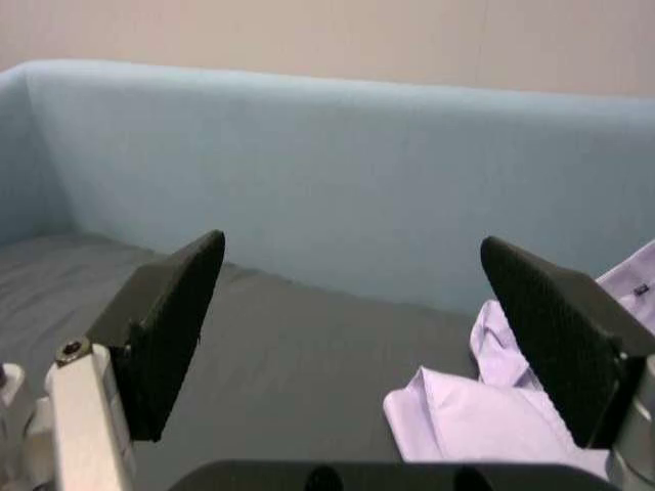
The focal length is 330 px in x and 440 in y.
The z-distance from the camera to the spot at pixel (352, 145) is 739 mm.
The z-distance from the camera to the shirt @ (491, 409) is 404 mm.
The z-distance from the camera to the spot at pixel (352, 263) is 810 mm.
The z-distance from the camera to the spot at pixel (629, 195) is 629 mm.
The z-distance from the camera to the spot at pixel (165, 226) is 909 mm.
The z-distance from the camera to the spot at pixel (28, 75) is 870 mm.
